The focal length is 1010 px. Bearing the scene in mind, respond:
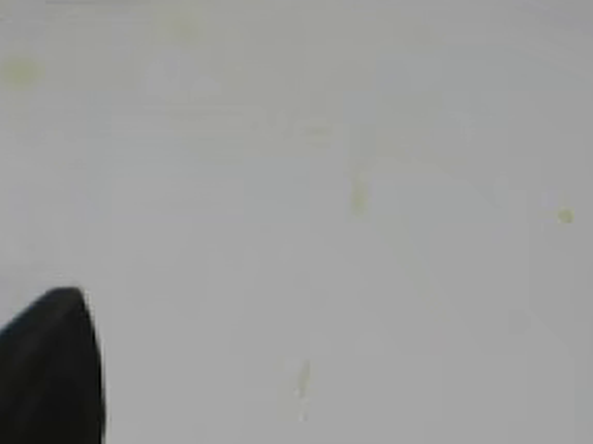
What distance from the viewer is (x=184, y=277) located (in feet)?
1.156

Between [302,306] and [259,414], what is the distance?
0.041 metres

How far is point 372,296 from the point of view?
354 millimetres

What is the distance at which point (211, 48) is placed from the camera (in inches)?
16.28

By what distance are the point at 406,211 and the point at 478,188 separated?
3.2 centimetres

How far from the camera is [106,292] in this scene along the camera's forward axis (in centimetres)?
34.7

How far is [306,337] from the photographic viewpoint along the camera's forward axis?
0.344 m

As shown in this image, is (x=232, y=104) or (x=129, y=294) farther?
(x=232, y=104)

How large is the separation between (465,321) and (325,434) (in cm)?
6.5

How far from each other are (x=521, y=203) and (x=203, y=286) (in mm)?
125

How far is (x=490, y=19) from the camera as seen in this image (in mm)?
439

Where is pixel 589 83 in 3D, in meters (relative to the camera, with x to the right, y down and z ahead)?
(0.125, -0.059, 0.422)

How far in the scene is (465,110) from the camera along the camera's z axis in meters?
0.407

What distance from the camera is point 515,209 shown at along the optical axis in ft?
1.249

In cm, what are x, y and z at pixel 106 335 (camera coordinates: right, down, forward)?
(-6.1, 3.6, 33.8)

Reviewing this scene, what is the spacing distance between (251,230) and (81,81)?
93 millimetres

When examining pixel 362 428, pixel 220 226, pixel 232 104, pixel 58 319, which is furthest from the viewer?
pixel 232 104

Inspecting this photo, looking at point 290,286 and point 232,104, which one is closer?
point 290,286

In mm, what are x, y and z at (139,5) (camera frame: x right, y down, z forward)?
(-65, -90, 423)

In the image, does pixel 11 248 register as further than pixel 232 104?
No

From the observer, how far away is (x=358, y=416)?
32.9 cm

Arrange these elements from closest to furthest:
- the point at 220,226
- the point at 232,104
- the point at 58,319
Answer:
the point at 58,319, the point at 220,226, the point at 232,104
